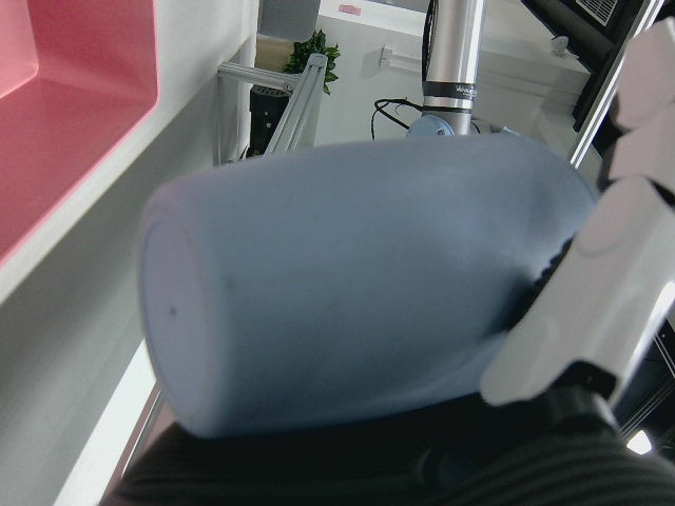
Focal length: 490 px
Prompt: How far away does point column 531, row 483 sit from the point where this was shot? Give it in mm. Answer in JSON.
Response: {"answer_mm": 71}

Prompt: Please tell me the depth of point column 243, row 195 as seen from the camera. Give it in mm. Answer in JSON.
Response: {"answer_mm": 102}

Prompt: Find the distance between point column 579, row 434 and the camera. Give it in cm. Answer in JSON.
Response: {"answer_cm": 7.5}

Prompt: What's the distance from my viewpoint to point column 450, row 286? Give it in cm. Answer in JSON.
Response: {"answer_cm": 9.3}

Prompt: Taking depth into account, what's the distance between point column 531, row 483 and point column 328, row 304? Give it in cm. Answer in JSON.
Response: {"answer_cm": 4.6}

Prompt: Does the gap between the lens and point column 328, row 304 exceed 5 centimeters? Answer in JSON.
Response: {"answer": true}

